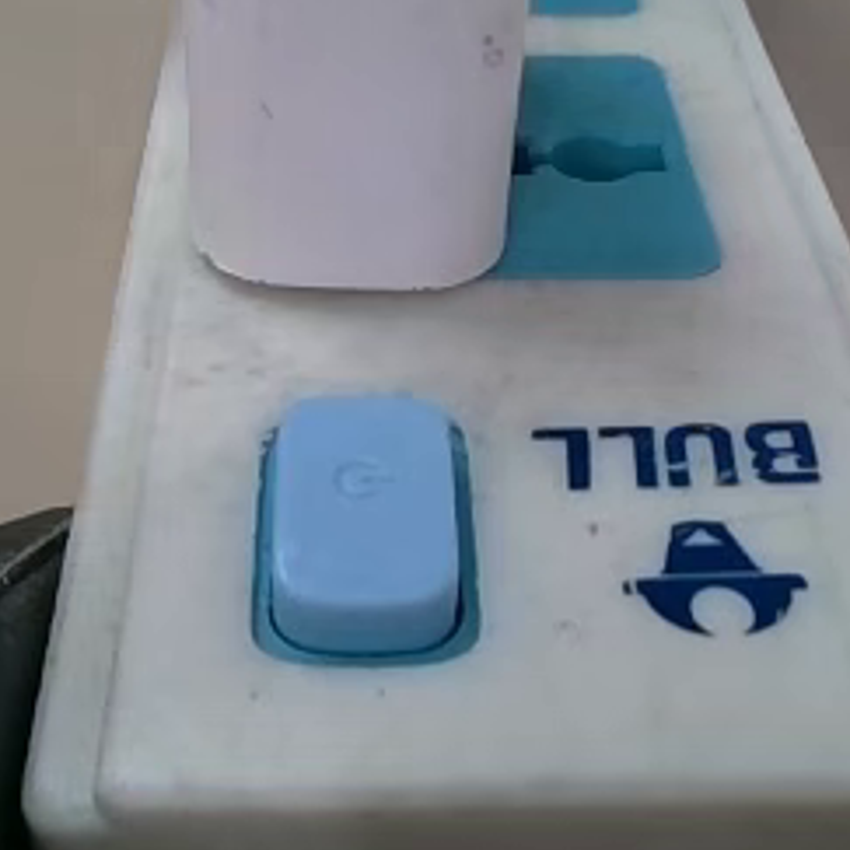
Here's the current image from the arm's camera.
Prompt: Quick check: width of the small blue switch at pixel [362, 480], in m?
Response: 0.011 m

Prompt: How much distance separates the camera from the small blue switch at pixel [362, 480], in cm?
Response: 7.8 cm

